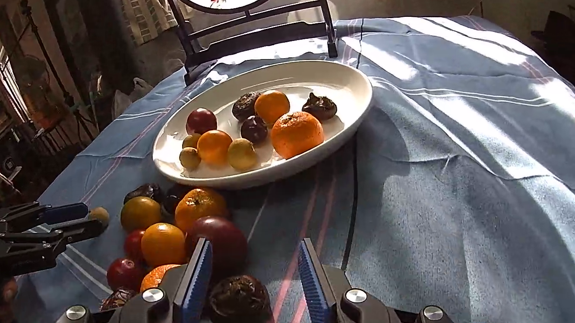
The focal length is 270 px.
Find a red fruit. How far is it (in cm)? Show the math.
Pixel: (229, 242)
Edge pixels: (190, 228), (245, 260)
Size in the image = √((245 − 190)² + (260 − 228)²) = 64 px
Real size ≈ 4.1 cm
Distance = focal length × real size ÷ size in the image = 270 × 4.1 ÷ 64 = 17.3 cm
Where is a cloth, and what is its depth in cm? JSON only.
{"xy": [475, 148], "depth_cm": 17.7}
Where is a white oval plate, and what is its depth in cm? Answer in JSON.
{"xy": [349, 88], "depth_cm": 28.8}
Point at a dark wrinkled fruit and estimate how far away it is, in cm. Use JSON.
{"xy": [320, 107], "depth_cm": 26.0}
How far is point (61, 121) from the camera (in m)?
2.079
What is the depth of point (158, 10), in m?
1.059
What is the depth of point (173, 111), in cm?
41.9
